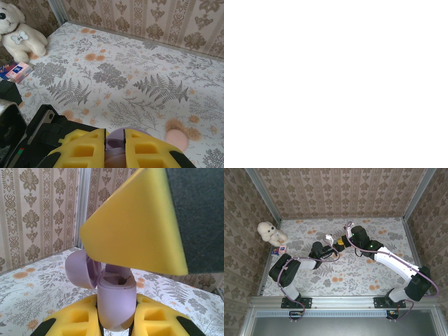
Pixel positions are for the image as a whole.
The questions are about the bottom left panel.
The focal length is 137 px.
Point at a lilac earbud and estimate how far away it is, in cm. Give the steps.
Location: (118, 270)
Opposite edges: (105, 268), (130, 274)
Apparent span = √((130 - 105)² + (274 - 268)²) = 26 px
Physical span ≈ 1.3 cm
Depth = focal length · physical span / apparent span = 137 · 1.3 / 26 = 6.8 cm
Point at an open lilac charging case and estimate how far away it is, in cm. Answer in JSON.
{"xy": [115, 302], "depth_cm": 6.2}
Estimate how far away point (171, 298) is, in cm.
47.1
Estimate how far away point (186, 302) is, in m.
0.462
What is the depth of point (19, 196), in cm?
44.9
